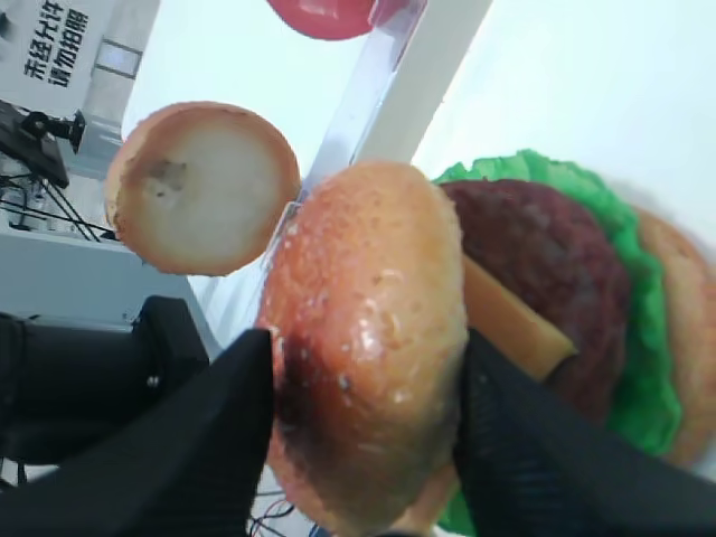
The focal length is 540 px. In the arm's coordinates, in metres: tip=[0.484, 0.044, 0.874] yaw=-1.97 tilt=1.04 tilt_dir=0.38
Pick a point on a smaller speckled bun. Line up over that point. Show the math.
Smaller speckled bun: at (203, 181)
Where the gripper would land: (359, 362)
Error right in the image ~ -0.147 m
Error up in the image ~ 0.098 m
Image right, in the arm's axes = (cos(yaw), sin(yaw)) = (cos(-1.97), sin(-1.97)) = (-0.389, -0.921)
Image up, in the arm's axes = (-sin(yaw), cos(yaw)) = (0.921, -0.389)
Move = error right * image right + error up * image up = -0.147 * (-0.389, -0.921) + 0.098 * (0.921, -0.389) = (0.147, 0.097) m
Goal = tip + move = (0.484, 0.044) + (0.147, 0.097) = (0.631, 0.141) m
Length of the move = sqrt(0.147**2 + 0.097**2) = 0.176 m
Lined up to begin with (within 0.02 m)? 0.176 >= 0.02, so no
